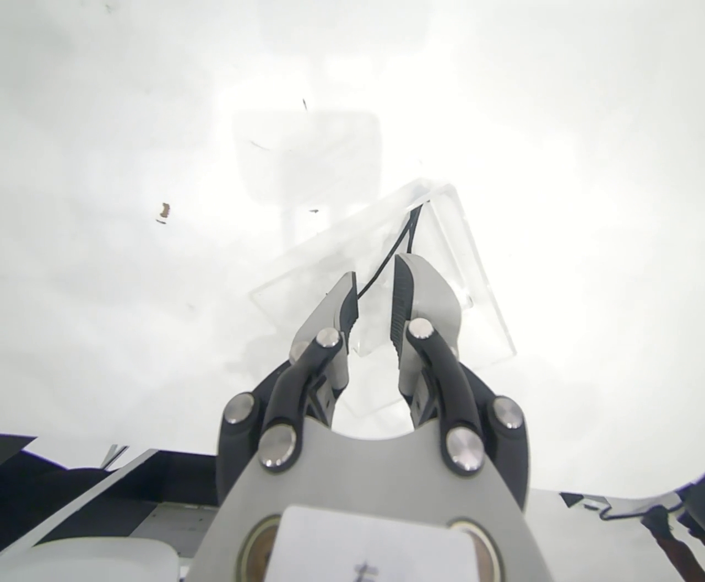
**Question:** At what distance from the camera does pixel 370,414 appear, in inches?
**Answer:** Around 7.7 in

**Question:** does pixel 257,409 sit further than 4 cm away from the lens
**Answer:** Yes

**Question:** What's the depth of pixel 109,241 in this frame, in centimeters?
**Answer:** Around 13.1 cm

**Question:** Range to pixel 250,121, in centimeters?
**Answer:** Around 11.2 cm

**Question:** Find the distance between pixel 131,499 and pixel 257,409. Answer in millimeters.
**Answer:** Around 537 mm

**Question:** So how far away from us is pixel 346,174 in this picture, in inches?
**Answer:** Around 4.8 in

